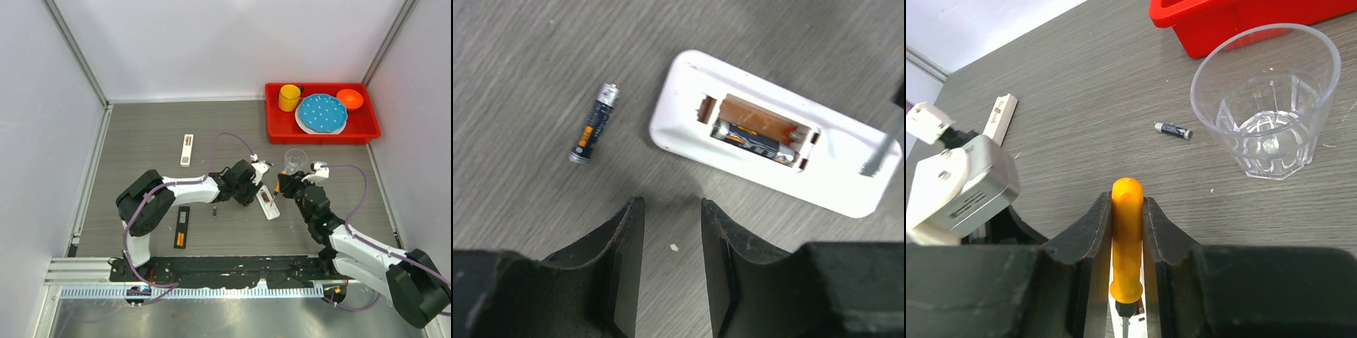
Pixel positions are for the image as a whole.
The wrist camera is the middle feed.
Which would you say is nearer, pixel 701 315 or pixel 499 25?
pixel 499 25

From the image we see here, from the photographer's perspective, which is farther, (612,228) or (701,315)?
(701,315)

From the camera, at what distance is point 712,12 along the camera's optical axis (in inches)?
5.44

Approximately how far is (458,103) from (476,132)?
0.051ft

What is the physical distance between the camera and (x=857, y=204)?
0.155 metres

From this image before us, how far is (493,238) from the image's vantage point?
14.8 cm

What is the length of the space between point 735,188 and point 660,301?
0.082m

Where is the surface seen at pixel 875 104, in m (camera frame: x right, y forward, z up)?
(0.113, 0.157, 0.038)

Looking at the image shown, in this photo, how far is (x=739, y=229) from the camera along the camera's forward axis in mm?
97

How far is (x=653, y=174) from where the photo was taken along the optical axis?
151 millimetres

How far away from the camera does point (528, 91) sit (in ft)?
0.446

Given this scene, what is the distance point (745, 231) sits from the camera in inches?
3.75

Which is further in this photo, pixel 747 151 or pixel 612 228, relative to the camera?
pixel 747 151

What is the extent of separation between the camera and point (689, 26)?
13.8 cm

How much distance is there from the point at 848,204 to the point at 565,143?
0.158m

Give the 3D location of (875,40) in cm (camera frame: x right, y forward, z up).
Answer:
(10.8, 15.0, 7.1)

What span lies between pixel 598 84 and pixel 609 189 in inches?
2.17
